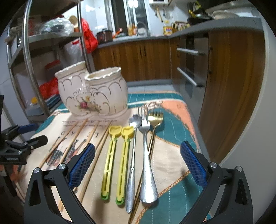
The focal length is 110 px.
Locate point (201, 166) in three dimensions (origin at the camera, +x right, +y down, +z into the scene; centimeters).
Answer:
(4.8, 4.1, 6.4)

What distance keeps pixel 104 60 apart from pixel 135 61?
50.1 centimetres

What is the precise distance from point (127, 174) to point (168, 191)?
0.193 feet

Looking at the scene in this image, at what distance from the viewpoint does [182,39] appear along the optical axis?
2.423 feet

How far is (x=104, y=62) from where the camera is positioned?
1.465 m

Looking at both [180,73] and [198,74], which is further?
[180,73]

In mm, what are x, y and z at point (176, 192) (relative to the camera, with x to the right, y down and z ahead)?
(45, 93, 94)

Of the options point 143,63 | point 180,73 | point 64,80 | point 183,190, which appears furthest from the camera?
point 143,63

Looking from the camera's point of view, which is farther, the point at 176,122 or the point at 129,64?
the point at 129,64

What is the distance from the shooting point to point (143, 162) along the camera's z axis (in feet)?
0.450

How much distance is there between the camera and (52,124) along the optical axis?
0.239 m

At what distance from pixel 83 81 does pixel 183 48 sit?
0.942 metres

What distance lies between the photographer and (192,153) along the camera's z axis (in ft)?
0.271

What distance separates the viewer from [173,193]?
94 millimetres

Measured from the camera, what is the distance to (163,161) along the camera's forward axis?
0.440ft

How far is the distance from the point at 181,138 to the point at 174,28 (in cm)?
195.1

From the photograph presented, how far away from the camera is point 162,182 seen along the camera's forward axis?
0.358ft
